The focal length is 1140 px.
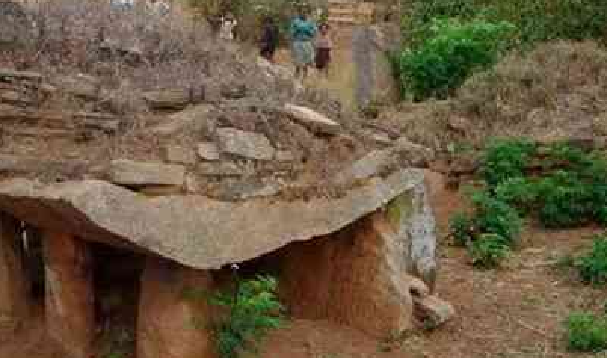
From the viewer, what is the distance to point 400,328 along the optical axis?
23.2 ft

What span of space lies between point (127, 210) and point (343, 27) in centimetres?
1958

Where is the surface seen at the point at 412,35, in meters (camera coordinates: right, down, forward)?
(1.57, -2.06, 16.39)

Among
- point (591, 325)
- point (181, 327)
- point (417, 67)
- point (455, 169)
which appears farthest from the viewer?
point (417, 67)

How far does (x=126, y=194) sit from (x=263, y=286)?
2.89 ft

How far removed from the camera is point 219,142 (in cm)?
626

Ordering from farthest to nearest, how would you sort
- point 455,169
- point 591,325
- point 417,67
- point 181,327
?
point 417,67, point 455,169, point 591,325, point 181,327

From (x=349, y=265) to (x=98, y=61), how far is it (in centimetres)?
197

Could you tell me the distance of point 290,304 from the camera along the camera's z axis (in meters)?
7.23

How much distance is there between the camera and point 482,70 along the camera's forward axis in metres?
13.0

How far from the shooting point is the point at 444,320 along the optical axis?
24.3ft

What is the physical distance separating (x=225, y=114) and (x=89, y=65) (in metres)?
0.97

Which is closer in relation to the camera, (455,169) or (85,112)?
(85,112)

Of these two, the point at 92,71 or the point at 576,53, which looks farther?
the point at 576,53

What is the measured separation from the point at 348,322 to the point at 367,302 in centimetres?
19

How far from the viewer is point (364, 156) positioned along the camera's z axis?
6.84m

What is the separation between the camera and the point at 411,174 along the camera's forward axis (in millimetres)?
7086

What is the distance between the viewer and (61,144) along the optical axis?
6.37 metres

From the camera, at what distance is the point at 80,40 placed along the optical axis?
691 centimetres

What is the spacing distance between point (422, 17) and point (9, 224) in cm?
1120

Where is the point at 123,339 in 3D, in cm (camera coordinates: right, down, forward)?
(-107, 95, 672)

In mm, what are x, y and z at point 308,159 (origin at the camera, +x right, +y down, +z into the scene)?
(30, -114, 6627)

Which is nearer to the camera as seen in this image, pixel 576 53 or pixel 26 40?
pixel 26 40
